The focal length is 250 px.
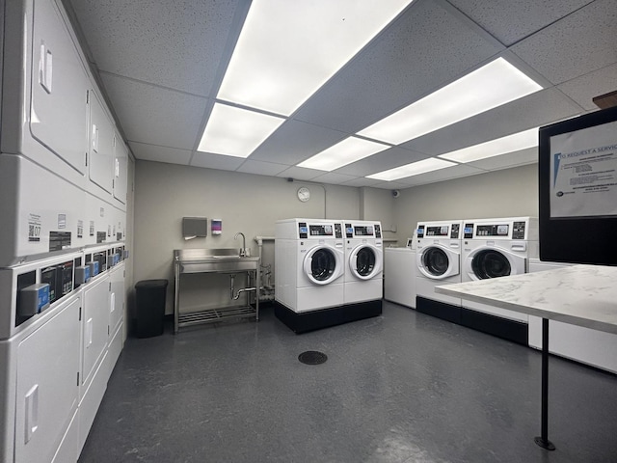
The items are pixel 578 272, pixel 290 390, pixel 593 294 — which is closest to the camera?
pixel 593 294

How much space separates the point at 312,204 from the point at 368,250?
1579mm

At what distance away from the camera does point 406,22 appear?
1.23 m

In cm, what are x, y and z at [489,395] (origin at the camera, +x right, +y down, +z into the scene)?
(139, 126, 192)

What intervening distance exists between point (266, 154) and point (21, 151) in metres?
2.60

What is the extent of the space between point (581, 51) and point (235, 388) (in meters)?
3.17

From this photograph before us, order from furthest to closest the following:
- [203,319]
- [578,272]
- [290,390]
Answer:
[203,319]
[290,390]
[578,272]

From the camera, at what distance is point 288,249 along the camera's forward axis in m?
3.34

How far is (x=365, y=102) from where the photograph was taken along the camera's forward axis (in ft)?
6.38

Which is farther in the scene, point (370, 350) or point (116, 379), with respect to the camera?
point (370, 350)

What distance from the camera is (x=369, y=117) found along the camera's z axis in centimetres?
218

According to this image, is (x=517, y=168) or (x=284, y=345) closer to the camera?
(x=284, y=345)

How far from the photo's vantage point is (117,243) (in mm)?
2154

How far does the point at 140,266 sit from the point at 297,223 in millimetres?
2265

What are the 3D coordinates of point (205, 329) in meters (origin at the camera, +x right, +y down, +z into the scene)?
(-1.36, 1.29, 3.30)

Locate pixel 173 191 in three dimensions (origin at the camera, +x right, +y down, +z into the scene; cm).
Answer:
(-198, -58, 364)

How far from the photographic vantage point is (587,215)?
0.61 m

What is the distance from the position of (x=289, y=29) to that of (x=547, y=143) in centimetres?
126

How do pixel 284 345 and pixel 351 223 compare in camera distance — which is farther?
pixel 351 223

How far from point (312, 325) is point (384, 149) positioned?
2.38 metres

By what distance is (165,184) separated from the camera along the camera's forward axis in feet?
11.8

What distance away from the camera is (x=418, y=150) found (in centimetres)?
307

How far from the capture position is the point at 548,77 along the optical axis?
1.63 meters
